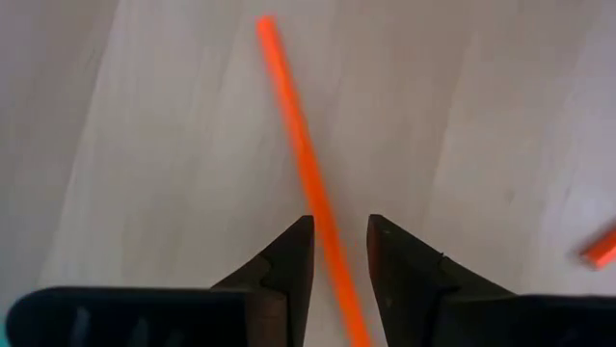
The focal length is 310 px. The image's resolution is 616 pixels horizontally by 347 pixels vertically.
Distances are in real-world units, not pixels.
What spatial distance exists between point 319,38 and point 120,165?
0.313ft

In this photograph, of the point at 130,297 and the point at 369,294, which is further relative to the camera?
the point at 369,294

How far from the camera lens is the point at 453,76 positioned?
0.131m

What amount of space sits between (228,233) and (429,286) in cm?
8.5

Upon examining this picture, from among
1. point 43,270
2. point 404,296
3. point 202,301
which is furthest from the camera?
point 43,270

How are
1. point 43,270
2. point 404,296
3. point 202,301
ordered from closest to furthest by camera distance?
point 202,301 → point 404,296 → point 43,270

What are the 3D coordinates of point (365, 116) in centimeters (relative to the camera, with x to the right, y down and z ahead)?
(2.4, -2.4, 12.9)

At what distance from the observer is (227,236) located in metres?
0.125

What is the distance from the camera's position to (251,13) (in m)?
0.128

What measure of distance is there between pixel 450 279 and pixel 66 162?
5.53 inches

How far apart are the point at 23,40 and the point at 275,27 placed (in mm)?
99

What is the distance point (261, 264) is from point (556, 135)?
139 millimetres

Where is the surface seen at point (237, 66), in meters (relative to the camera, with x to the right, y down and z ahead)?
(-0.029, -0.044, 0.127)

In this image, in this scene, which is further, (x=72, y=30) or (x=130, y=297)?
(x=72, y=30)

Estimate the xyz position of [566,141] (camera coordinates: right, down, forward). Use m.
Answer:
(0.112, -0.014, 0.133)

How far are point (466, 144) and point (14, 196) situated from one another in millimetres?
183

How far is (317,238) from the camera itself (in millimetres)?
126

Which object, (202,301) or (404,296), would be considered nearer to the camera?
(202,301)

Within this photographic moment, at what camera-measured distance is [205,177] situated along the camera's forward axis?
126 millimetres

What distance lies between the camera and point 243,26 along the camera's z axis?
0.128m

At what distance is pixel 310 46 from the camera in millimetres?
129

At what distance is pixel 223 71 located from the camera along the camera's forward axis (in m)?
0.127

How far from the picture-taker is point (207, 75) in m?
0.127
